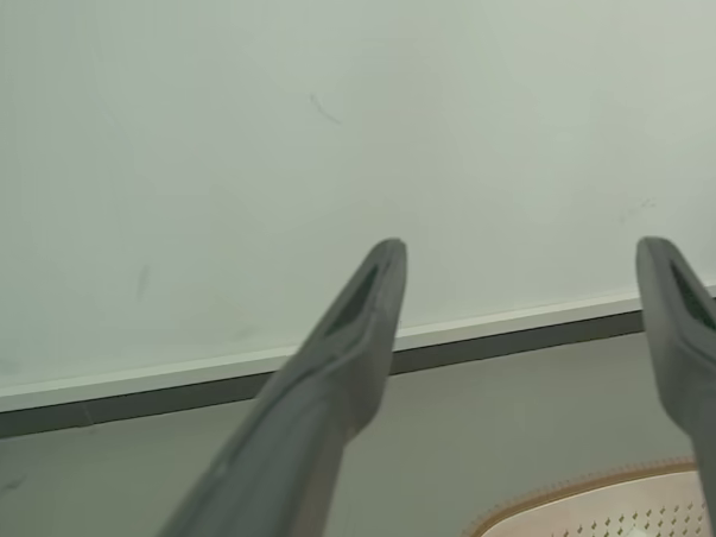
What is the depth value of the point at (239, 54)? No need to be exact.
roughly 550 mm
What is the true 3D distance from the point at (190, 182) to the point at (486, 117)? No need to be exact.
roughly 300 mm
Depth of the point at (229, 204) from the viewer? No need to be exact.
roughly 637 mm
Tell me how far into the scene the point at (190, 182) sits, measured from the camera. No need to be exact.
roughly 619 mm
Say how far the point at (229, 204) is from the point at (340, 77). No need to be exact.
roughly 174 mm
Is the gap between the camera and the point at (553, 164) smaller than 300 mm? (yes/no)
no
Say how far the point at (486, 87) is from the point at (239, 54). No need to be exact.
roughly 235 mm
